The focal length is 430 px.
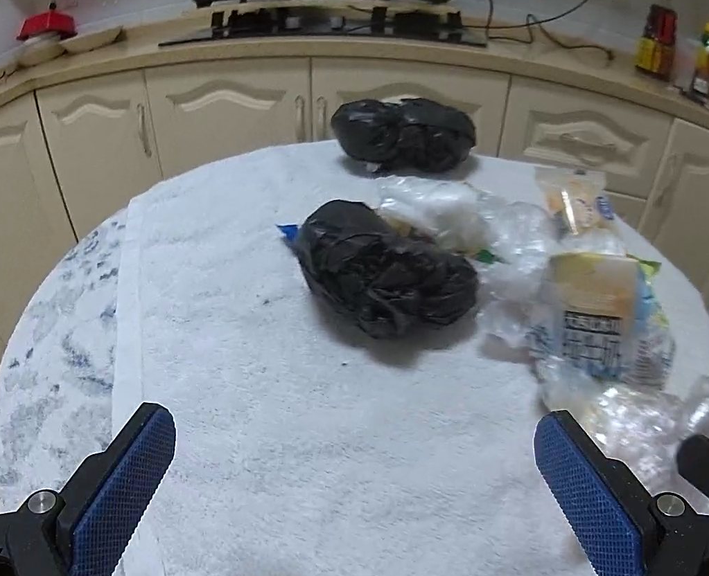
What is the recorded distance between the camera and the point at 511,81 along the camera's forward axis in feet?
2.389

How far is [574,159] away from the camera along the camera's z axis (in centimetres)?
80.6

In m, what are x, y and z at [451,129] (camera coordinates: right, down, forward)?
(0.096, -0.155, 0.398)

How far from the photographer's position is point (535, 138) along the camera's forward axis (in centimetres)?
79.8

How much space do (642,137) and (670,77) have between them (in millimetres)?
432

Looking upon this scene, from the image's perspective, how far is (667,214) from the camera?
0.808m

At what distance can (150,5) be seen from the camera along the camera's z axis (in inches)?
44.04

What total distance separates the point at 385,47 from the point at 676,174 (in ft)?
2.287

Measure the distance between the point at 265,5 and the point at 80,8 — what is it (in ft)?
3.181

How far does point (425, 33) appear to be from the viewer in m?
0.787

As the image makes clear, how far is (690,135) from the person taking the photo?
692 millimetres

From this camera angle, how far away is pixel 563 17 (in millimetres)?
1048

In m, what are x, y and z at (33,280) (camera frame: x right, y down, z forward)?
(-0.884, -0.014, 0.955)

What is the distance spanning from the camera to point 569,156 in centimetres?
80.3

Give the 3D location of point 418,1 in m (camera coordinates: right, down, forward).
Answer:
(0.134, -0.583, 0.734)

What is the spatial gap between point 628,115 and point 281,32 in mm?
750
